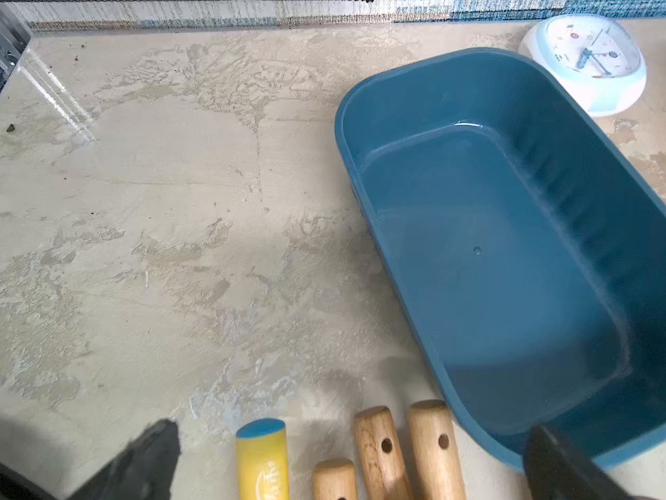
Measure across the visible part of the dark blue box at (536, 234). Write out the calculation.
Real span ~ 24.5 cm
Edges: (449, 53), (642, 453)
Span in the image = sqrt((642 - 449)**2 + (453 - 53)**2) = 444 px
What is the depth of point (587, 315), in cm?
23.8
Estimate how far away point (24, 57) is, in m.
0.373
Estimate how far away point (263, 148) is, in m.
0.310
